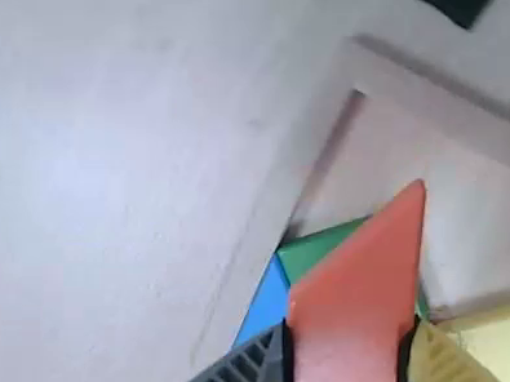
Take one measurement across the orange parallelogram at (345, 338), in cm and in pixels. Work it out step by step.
True size ≈ 2.3 cm
Edge pixels: (292, 333), (400, 345)
Apparent size = √((400 − 292)² + (345 − 333)²) = 109 px
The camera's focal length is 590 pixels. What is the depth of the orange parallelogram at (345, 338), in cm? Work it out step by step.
Distance from the camera = focal length × true size ÷ apparent size = 590 × 2.3 ÷ 109 = 12.4 cm
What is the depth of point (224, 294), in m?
0.186
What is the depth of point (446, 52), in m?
0.157
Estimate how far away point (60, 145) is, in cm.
18.3
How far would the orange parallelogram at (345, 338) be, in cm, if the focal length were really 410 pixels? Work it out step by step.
Distance from the camera = focal length × true size ÷ apparent size = 410 × 2.3 ÷ 109 = 8.7 cm
